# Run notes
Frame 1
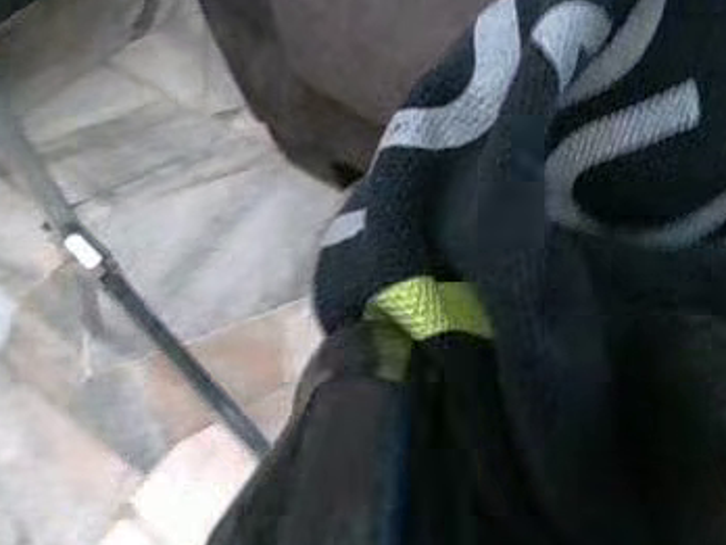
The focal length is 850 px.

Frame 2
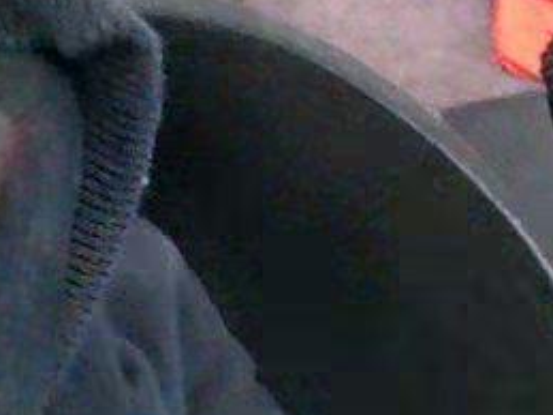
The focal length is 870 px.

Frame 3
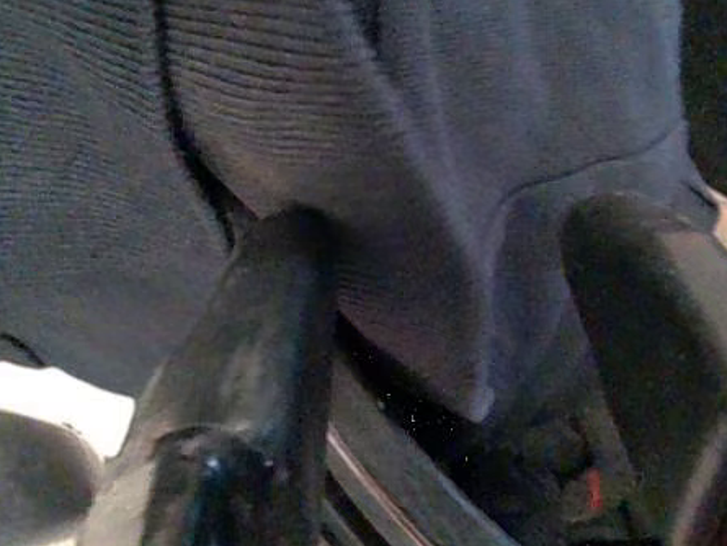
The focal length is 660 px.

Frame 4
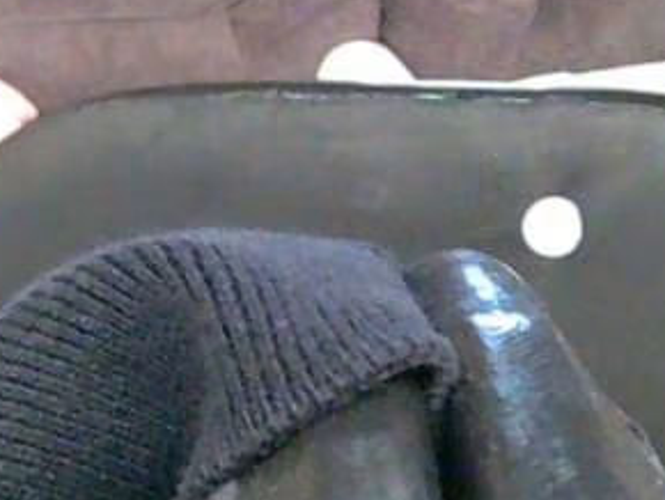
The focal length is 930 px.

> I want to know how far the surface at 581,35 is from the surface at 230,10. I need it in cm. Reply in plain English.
The surface at 581,35 and the surface at 230,10 are 35.4cm apart.
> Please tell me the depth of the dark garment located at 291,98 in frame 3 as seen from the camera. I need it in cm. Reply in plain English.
The range from the camera to the dark garment located at 291,98 in frame 3 is 7.8cm.
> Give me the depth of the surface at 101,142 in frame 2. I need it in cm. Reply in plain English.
Looking through the camera, the surface at 101,142 in frame 2 is about 9.3cm away.
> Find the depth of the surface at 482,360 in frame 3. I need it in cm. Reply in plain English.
Looking through the camera, the surface at 482,360 in frame 3 is about 12.2cm away.
